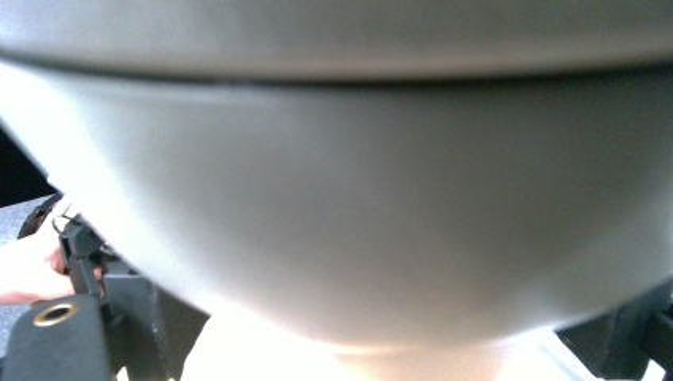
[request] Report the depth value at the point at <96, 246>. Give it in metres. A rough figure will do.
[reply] 0.30
